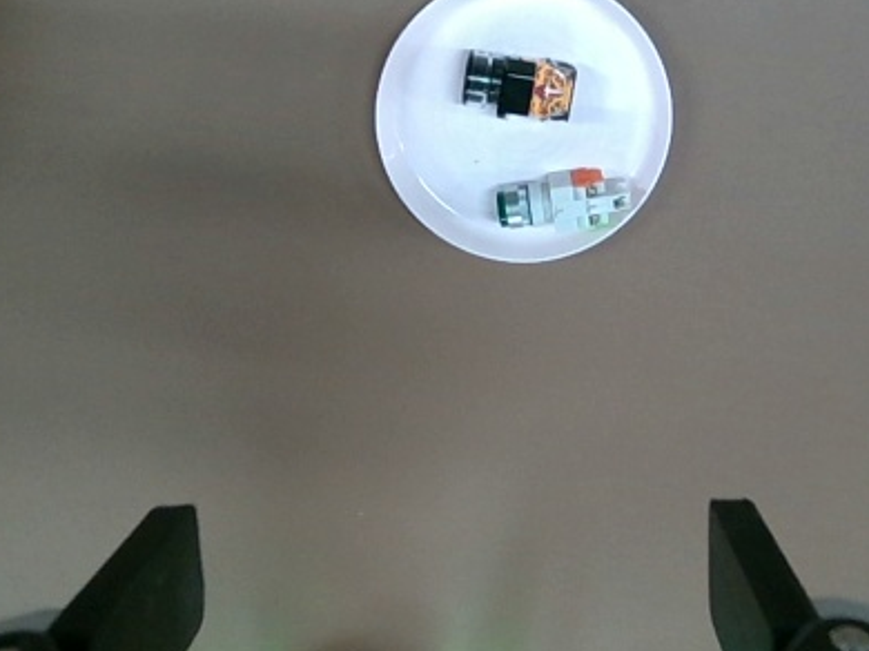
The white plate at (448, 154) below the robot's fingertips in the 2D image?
No.
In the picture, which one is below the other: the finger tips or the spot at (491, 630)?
The spot at (491, 630).
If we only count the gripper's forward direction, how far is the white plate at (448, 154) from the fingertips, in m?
0.401 m.
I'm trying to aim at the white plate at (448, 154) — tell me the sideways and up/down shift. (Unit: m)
Left 0.025 m; up 0.045 m.
